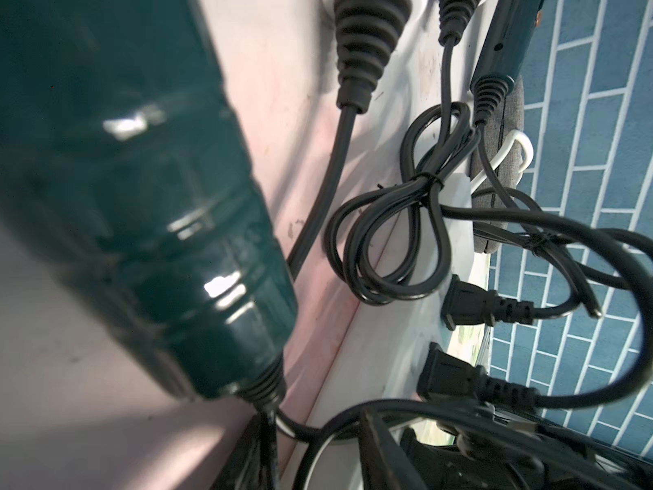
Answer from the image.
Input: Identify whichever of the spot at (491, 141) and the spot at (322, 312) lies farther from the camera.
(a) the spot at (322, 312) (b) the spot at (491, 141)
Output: b
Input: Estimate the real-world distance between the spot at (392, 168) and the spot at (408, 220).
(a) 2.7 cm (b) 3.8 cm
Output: a
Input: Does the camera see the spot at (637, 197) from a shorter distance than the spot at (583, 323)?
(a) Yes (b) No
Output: a
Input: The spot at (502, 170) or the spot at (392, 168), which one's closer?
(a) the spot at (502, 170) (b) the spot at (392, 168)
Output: b
